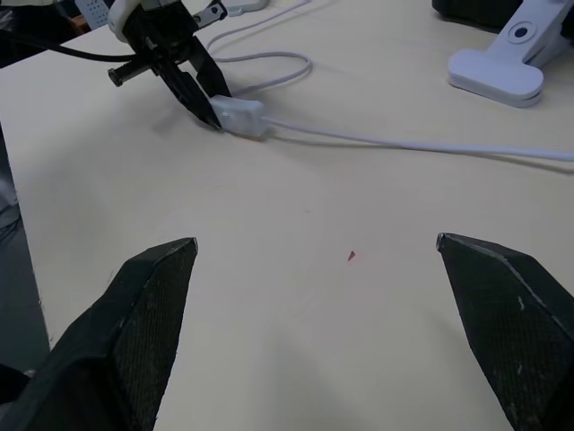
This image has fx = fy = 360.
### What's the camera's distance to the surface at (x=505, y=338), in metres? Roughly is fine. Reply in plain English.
Measured from the camera, the surface at (x=505, y=338) is 0.07 m away.

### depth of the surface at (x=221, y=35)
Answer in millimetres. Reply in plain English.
Along the camera's viewing axis, the surface at (x=221, y=35) is 459 mm out.

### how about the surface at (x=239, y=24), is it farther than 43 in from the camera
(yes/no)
No.

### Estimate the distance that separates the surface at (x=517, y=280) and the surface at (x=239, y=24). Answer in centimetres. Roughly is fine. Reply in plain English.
The straight-line distance between the surface at (x=517, y=280) and the surface at (x=239, y=24) is 50 cm.

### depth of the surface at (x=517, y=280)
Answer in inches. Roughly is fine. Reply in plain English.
The surface at (x=517, y=280) sits 3 in from the camera.

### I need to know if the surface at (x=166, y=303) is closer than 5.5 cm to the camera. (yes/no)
No.

